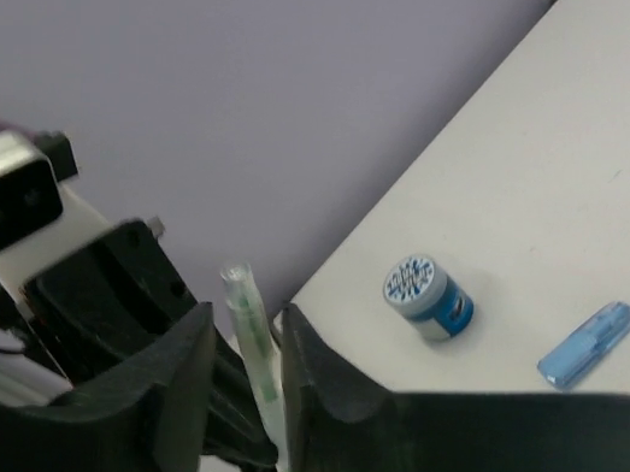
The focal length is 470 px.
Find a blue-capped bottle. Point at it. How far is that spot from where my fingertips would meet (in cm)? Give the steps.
Where the fingertips would meet: pixel (246, 313), depth ≈ 14.9 cm
Blue-capped bottle: pixel (418, 289), depth ≈ 45.8 cm
Ahead = object depth − fingertip depth = 45.8 − 14.9 = 30.9 cm
Right of the fingertips ≈ 15.5 cm
Down from the fingertips ≈ 1.6 cm
Total distance = √(ahead² + right² + down²) = √(30.9² + 15.5² + 1.6²) = 34.6 cm
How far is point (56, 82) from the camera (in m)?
0.60
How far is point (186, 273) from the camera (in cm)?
73.3
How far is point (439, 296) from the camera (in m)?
0.46
